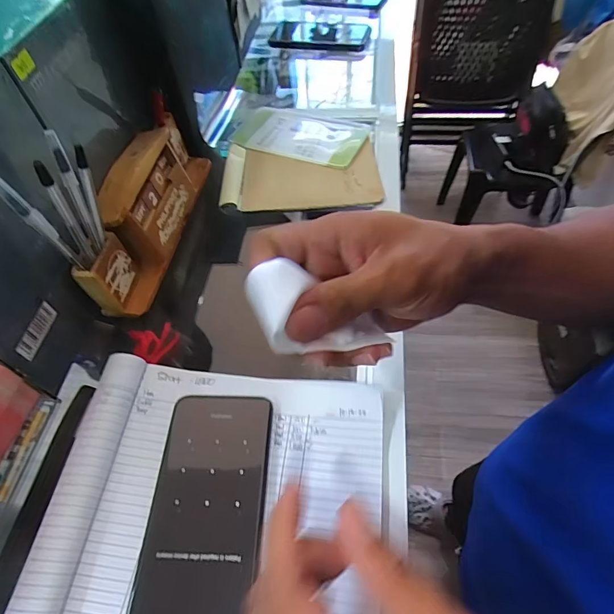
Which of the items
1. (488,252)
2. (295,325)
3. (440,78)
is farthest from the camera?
(440,78)

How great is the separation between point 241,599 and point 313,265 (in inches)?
7.89

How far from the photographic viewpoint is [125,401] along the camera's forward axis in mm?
314

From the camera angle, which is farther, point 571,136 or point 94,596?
point 571,136

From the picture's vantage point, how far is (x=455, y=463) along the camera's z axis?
1.320 m

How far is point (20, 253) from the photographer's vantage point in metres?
0.310

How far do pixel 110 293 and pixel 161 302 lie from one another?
0.099m

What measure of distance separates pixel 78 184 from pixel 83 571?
27.2 centimetres

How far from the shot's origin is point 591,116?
1.379 metres

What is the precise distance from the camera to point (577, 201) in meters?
1.576

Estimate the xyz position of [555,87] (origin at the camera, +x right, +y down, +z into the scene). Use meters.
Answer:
(0.927, -0.821, 1.533)

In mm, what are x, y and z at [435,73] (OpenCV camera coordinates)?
(567, -1031, 1808)

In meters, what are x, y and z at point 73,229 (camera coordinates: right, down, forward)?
(-0.178, -0.059, 0.312)

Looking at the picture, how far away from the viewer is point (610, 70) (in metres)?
1.332

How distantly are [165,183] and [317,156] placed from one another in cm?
22.6

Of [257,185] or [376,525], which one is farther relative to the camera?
[257,185]

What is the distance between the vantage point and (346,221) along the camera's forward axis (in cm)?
22.4

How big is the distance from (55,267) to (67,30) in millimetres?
243

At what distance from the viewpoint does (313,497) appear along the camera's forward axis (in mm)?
282

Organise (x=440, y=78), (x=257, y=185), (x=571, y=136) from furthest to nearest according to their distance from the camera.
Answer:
(x=440, y=78)
(x=571, y=136)
(x=257, y=185)

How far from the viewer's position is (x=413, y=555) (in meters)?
1.192

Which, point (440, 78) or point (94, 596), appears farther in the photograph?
point (440, 78)

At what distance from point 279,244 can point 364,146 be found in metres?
0.338
